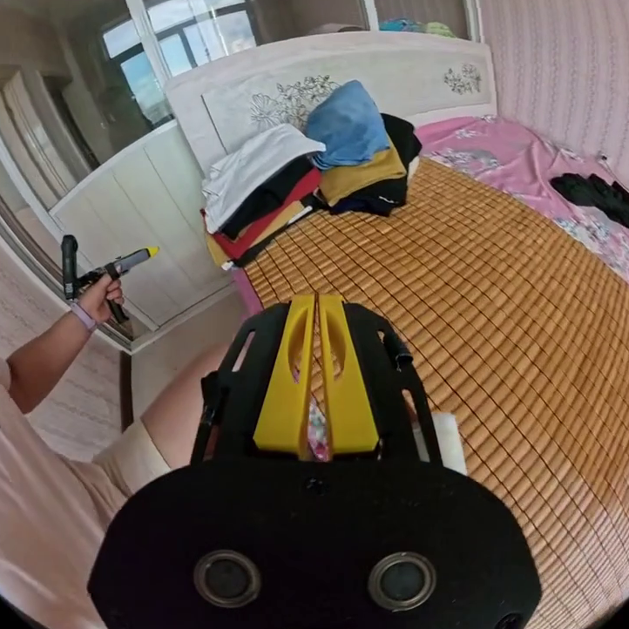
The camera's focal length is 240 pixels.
Give the depth of the spot at 100,233 relative to the camera. Report lengths in mm. Answer in a sentence.
The depth is 861 millimetres.

Say which is more distant from the camera: the spot at 142,401 or the spot at 490,185. Answer in a sentence.
I think the spot at 142,401.

Range to the spot at 298,253, in mm? Tell me briefly.
Roughly 674 millimetres.

By what amount is the spot at 167,193 deeper than the spot at 495,409, in mm? Tell me briefly.
About 566 millimetres.

